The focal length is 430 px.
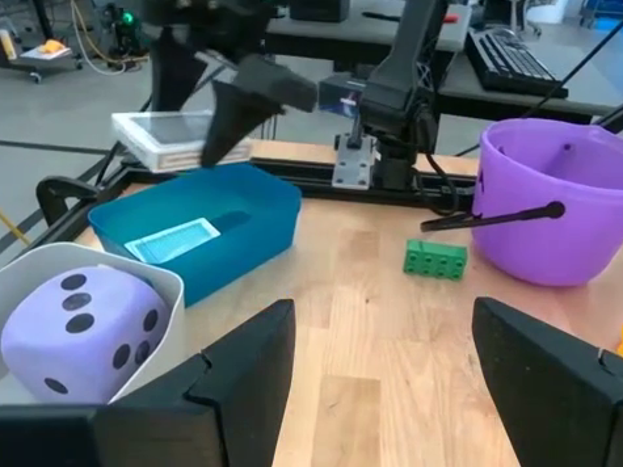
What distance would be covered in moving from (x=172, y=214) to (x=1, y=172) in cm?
256.0

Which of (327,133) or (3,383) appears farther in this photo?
(327,133)

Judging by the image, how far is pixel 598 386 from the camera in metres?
0.06

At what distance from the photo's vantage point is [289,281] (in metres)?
0.45

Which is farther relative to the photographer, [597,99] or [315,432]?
[597,99]

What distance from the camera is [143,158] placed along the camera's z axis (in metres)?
0.32

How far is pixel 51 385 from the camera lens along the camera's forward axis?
0.29 metres

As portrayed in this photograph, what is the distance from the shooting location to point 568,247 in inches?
15.28

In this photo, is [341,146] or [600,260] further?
[341,146]

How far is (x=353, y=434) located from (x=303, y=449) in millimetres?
38

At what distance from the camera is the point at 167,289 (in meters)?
0.33

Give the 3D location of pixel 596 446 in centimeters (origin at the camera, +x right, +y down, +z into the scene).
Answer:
(4.2, 3.1, 5.8)

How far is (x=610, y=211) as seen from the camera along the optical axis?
0.35 metres

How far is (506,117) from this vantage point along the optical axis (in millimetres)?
788

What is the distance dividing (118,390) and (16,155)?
2.92m

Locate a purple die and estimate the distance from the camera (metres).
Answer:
(81, 333), 0.280 metres

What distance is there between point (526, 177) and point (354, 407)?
0.820 ft

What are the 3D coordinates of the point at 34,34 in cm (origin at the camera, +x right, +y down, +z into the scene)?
(-248.6, -179.1, 399.4)
